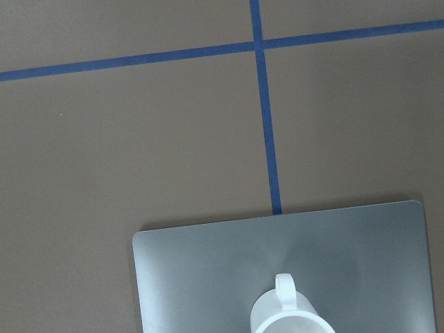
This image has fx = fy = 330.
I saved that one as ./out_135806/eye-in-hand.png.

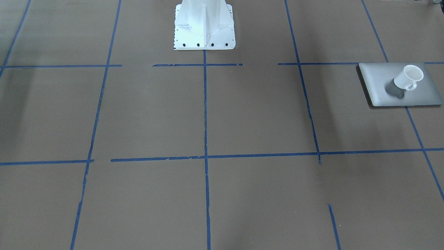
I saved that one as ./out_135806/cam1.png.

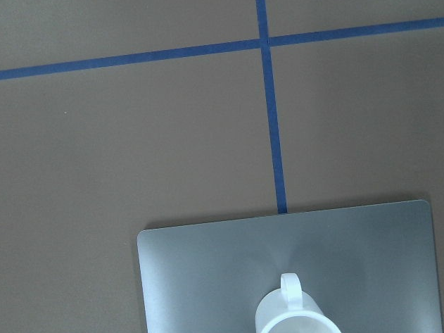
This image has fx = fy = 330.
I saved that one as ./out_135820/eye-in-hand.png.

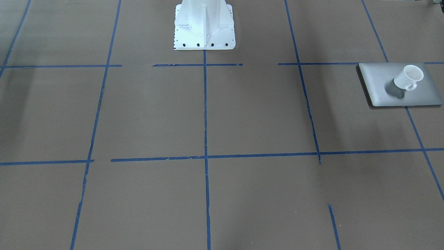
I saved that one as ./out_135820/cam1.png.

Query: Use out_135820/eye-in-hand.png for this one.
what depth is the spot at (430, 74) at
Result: The depth is 336mm.
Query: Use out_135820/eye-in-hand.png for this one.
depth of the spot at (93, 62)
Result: Its depth is about 346mm.
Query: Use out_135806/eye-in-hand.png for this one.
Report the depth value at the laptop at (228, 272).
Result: I'd estimate 338mm.
